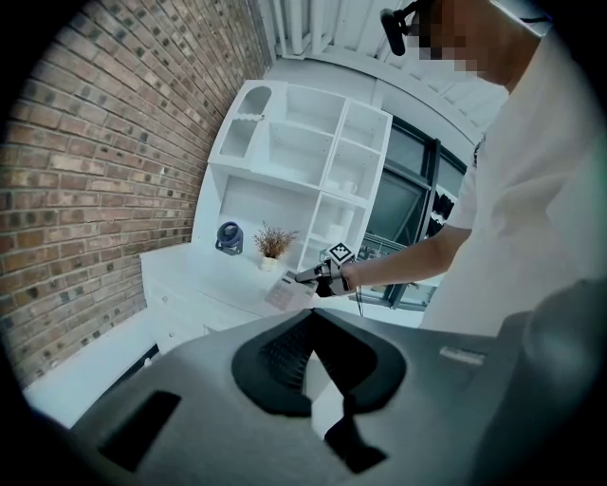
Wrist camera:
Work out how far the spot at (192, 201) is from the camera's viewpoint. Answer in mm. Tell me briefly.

In camera coordinates, the spot at (192, 201) has a depth of 807 millimeters.

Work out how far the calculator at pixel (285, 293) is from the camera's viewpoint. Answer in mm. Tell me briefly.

In camera coordinates, the calculator at pixel (285, 293) has a depth of 401 millimeters.

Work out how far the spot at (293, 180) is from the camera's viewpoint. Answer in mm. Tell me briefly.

In camera coordinates, the spot at (293, 180) has a depth of 728 millimeters.

